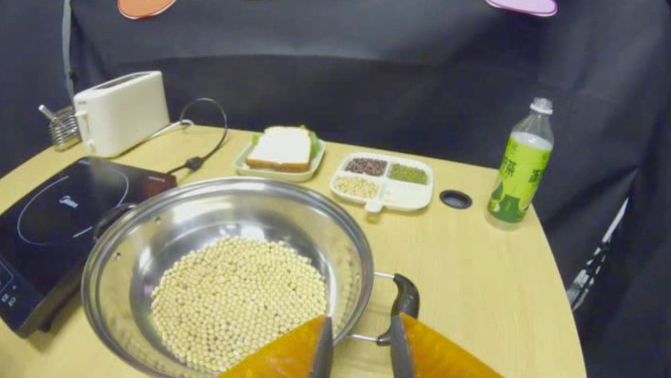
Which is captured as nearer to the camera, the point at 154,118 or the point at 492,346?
the point at 492,346

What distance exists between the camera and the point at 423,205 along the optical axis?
0.462m

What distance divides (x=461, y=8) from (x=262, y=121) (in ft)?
1.864

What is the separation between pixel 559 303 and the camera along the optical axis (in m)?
0.289

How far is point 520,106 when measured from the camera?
2.060ft

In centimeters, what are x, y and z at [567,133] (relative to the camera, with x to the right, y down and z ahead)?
(53.8, -15.1, 60.9)

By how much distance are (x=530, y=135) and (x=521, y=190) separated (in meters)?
0.083

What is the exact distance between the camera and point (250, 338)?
25.1cm

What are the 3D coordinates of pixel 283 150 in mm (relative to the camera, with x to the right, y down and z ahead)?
(-92, -76, 563)

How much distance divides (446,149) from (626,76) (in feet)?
1.696

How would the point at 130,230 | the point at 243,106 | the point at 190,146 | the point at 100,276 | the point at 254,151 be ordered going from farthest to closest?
the point at 243,106 > the point at 190,146 > the point at 254,151 > the point at 130,230 > the point at 100,276

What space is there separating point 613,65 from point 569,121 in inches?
8.09

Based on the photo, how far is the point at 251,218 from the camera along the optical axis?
0.367 m

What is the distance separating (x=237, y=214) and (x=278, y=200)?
54 mm

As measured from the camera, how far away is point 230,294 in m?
0.294

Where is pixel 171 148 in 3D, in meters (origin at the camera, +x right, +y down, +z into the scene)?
(-0.357, -0.099, 0.639)

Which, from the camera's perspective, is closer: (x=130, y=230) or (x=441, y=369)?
(x=441, y=369)

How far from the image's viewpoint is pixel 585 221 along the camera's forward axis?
0.690 metres

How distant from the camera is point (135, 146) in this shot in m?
0.650

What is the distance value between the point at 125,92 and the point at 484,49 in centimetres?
77.4

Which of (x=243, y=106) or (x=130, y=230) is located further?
(x=243, y=106)

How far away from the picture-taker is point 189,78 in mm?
778

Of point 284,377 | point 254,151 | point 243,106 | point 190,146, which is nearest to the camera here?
point 284,377
